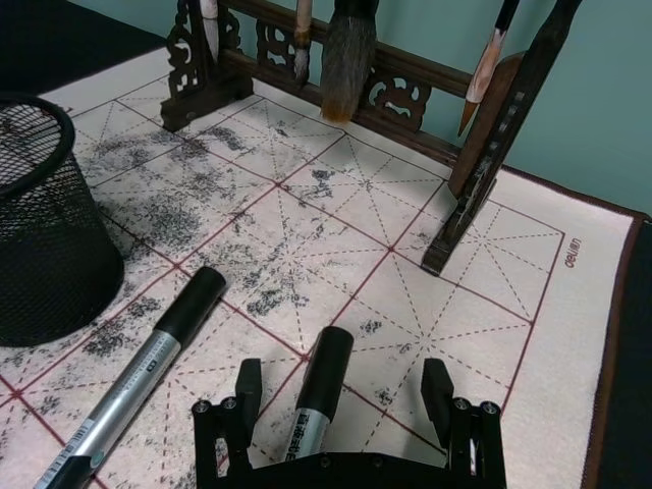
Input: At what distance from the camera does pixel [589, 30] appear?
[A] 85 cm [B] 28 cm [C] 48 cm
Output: B
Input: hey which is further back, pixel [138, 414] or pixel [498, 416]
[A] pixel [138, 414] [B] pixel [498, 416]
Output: A
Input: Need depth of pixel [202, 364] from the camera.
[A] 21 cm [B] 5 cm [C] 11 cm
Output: A
